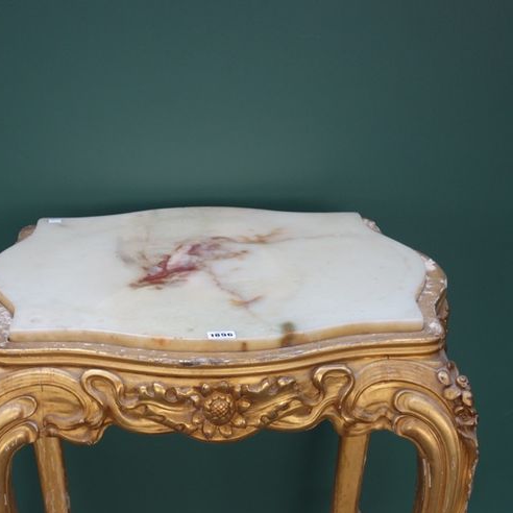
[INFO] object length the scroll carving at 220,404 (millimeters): 337
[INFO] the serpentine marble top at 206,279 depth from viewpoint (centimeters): 238.4
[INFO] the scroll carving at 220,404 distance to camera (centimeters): 226.6
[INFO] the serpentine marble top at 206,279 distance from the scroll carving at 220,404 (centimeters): 21.0
